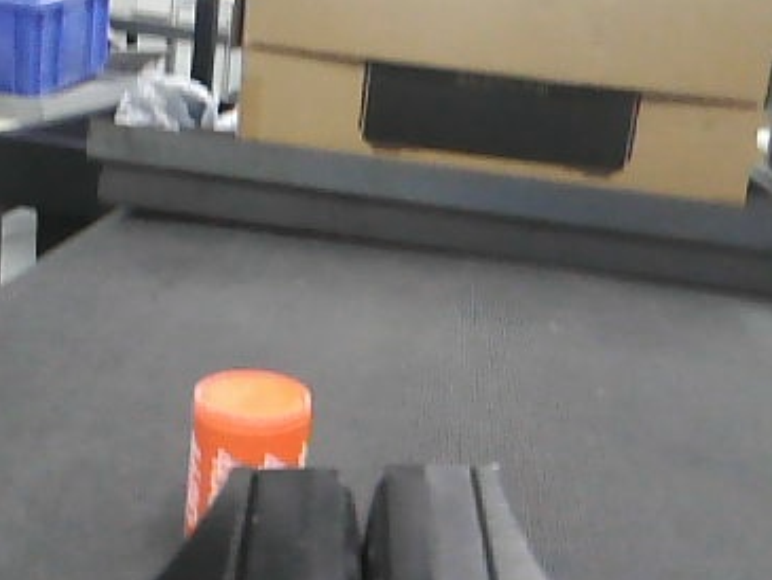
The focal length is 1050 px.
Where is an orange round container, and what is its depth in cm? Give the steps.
Position in the image: (252, 411)
Endpoints: (192, 449), (304, 457)
Apparent size = sqrt((304 - 192)**2 + (457 - 449)**2) = 112 px
Real size ~ 4.2 cm
Distance = focal length * real size / apparent size = 1050 * 4.2 / 112 = 39.4 cm
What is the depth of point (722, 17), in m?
0.90
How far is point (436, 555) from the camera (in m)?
0.09
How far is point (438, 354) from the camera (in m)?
0.70
